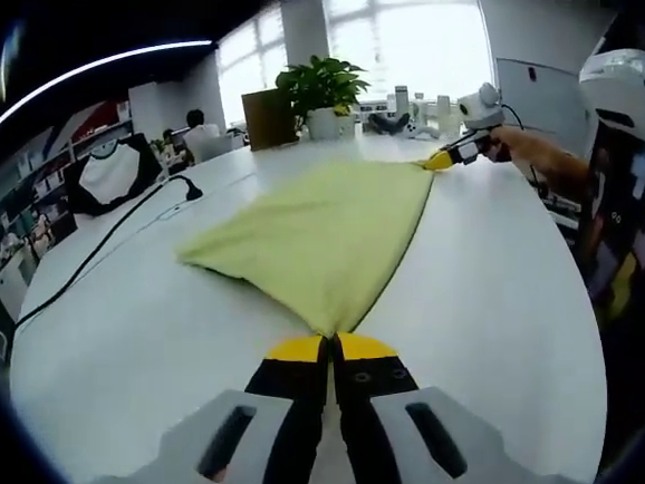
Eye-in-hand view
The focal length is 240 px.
Q: Given 10 cm, is the point at (423, 196) nearer the camera than that?
A: No.
Q: Which one is more distant from the lens: the point at (349, 204) or the point at (335, 29)?
A: point at (335, 29)
Q: How far would I have to move to get from the point at (423, 196) to the point at (266, 240) in a straight line in cm? Number only.
A: 19.5
Q: Estimate the distance that separates the point at (349, 204) and the point at (458, 196). Answer in cm. Number only.
A: 14.8
